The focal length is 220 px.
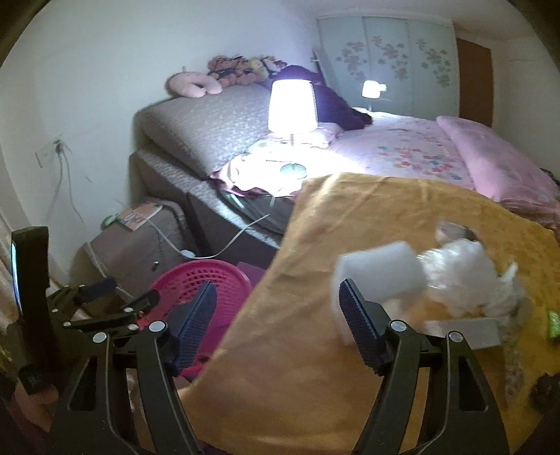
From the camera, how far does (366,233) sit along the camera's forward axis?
0.277 m

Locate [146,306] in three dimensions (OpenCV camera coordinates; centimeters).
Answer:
(-11.7, 6.8, 15.9)

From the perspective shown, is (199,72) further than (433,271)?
Yes

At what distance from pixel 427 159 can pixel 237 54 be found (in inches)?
62.33

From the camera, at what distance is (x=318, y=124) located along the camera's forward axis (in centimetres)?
118.7

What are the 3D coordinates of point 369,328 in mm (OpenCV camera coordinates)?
(37, 39, 74)

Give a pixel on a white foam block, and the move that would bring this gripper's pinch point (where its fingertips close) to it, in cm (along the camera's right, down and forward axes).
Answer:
(378, 276), offset (6.7, -0.5, 0.4)

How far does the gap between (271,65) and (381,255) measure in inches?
79.32

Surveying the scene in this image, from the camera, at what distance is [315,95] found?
1246mm

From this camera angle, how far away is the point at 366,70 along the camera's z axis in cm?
245.8

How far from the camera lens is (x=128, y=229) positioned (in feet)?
2.532

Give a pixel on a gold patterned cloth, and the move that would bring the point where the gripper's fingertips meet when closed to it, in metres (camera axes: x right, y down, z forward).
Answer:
(350,350), offset (0.063, 0.070, 0.035)

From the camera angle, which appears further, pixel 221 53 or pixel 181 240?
pixel 221 53

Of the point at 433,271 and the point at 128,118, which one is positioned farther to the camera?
the point at 128,118

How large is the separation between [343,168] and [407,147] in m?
0.482

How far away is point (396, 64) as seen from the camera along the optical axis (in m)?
2.164

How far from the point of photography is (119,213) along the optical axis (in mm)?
898

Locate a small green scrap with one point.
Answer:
(553, 323)

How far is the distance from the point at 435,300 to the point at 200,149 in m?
0.951

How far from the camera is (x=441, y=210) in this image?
11.46 inches
